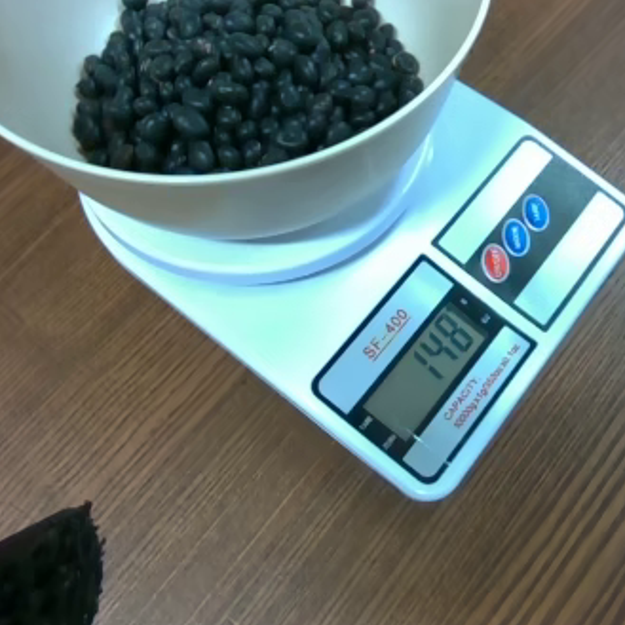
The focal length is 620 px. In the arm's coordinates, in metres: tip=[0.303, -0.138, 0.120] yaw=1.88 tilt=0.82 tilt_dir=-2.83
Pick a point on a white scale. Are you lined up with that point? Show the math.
White scale: pixel (396, 310)
Spot straight below the gripper: (398, 557)
Error right in the image ≈ -0.002 m
Error up in the image ≈ 0.086 m
Image right, in the arm's axes = (cos(yaw), sin(yaw)) = (cos(1.88), sin(1.88)) = (-0.304, 0.953)
Image up, in the arm's axes = (-sin(yaw), cos(yaw)) = (-0.953, -0.304)
Move = error right × image right + error up × image up = -0.002 × (-0.304, 0.953) + 0.086 × (-0.953, -0.304) = (-0.081, -0.028) m
Goal = tip + move = (0.303, -0.138) + (-0.081, -0.028) = (0.222, -0.166) m
Distance to move = √((-0.081)² + (-0.028)²) = 0.086 m
Lined up (within 0.02 m)? 0.086 ≥ 0.02, so no
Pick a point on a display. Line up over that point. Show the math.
Display: pixel (434, 361)
Spot straight below the gripper: (398, 557)
Error right in the image ≈ 0.012 m
Error up in the image ≈ 0.068 m
Image right, in the arm's axes = (cos(yaw), sin(yaw)) = (cos(1.88), sin(1.88)) = (-0.304, 0.953)
Image up, in the arm's axes = (-sin(yaw), cos(yaw)) = (-0.953, -0.304)
Move = error right × image right + error up × image up = 0.012 × (-0.304, 0.953) + 0.068 × (-0.953, -0.304) = (-0.068, -0.009) m
Goal = tip + move = (0.303, -0.138) + (-0.068, -0.009) = (0.235, -0.147) m
Distance to move = √((-0.068)² + (-0.009)²) = 0.069 m
Lined up before the move (within 0.02 m)? 0.069 ≥ 0.02, so no
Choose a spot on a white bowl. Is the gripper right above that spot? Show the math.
White bowl: pixel (12, 35)
Spot straight below the gripper: (398, 557)
Error right in the image ≈ -0.132 m
Error up in the image ≈ 0.162 m
Image right, in the arm's axes = (cos(yaw), sin(yaw)) = (cos(1.88), sin(1.88)) = (-0.304, 0.953)
Image up, in the arm's axes = (-sin(yaw), cos(yaw)) = (-0.953, -0.304)
Move = error right × image right + error up × image up = -0.132 × (-0.304, 0.953) + 0.162 × (-0.953, -0.304) = (-0.114, -0.175) m
Goal = tip + move = (0.303, -0.138) + (-0.114, -0.175) = (0.189, -0.313) m
Distance to move = √((-0.114)² + (-0.175)²) = 0.209 m
Lined up (within 0.02 m)? 0.209 ≥ 0.02, so no
